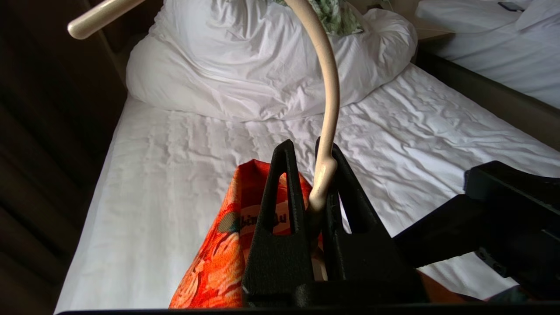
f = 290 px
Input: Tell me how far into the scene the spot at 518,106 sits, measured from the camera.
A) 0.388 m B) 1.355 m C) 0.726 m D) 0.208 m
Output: B
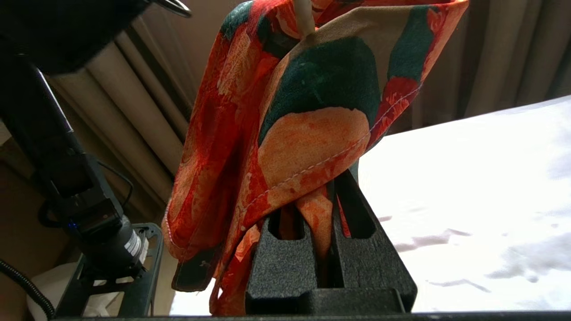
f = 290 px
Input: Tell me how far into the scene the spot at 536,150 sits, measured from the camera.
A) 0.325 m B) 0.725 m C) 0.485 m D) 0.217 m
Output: C
